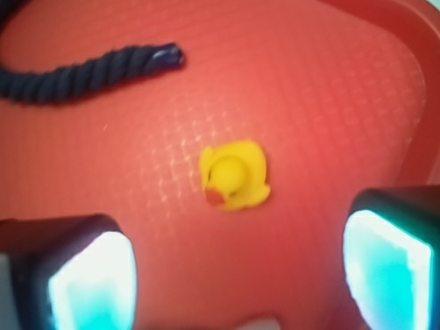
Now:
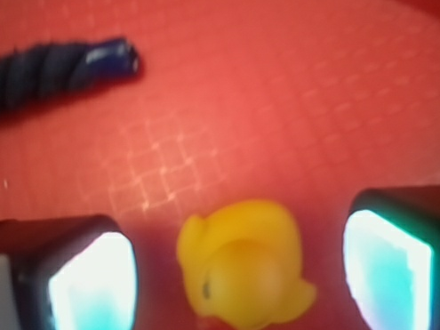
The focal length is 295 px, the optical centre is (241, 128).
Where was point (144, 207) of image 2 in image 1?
[183, 142]
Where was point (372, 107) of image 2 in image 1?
[327, 91]
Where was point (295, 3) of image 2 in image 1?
[285, 19]
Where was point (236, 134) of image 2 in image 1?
[238, 104]
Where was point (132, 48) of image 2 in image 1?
[179, 49]
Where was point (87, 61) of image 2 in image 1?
[154, 57]
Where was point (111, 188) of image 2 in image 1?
[165, 131]
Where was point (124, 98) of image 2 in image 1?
[174, 79]
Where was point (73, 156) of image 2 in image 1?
[144, 112]
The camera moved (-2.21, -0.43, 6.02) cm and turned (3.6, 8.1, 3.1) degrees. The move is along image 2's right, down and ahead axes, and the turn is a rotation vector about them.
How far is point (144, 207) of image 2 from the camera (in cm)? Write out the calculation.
Same point in image 1: (183, 142)
Lens distortion: small
Corrected for the turn = (183, 142) rotated by (-3.6, -8.1, -3.1) degrees = (139, 166)
Parallax in y = 166 - 207 = -41 px
Pixels from centre = 166 - 128 = 38 px
Depth = (focal length * move down - pixels from centre * move ahead) / parallax = (295 * (-0.43) - 38 * 6.02) / (-41) = (-126.85 - 228.76) / (-41) = -355.61 / (-41) = 8.7 cm
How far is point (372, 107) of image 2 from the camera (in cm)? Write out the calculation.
Same point in image 1: (327, 91)
Lens distortion: small
Corrected for the turn = (327, 91) rotated by (-3.6, -8.1, -3.1) degrees = (281, 107)
Parallax in x = 281 - 372 = -91 px
Pixels from centre = 281 - 241 = 40 px
Depth = (focal length * move right - pixels from centre * move ahead) / parallax = (295 * (-2.21) - 40 * 6.02) / (-91) = (-651.95 - 240.8) / (-91) = -892.75 / (-91) = 9.8 cm
